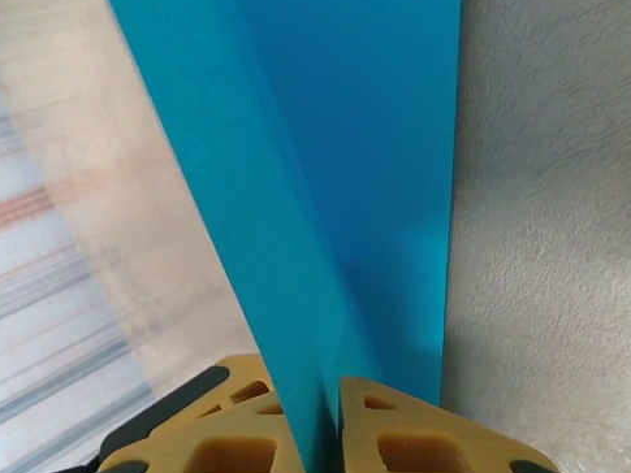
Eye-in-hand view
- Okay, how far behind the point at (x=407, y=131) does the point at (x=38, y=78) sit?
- 29.5cm.
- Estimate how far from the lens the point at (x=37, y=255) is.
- 66.2cm.
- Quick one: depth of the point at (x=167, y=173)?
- 27.0cm.
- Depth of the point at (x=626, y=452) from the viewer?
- 11.5cm.
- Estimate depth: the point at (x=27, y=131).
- 56.0cm.
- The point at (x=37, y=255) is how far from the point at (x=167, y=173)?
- 48.5cm.
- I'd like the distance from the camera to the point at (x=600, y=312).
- 10.5cm.
